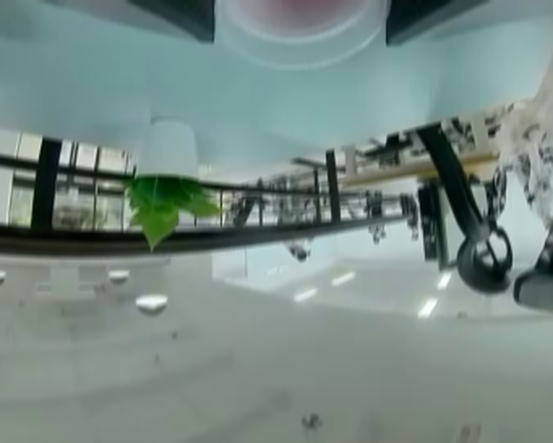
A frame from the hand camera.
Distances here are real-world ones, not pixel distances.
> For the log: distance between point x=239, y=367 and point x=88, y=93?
4.81 metres
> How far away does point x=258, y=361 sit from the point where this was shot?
4.23 metres
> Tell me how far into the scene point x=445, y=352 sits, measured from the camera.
2.44 metres
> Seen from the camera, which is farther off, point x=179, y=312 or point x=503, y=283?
point x=179, y=312
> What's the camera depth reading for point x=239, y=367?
4.22 metres
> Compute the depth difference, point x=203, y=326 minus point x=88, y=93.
5.16 metres
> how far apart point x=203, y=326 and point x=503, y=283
5.83 metres
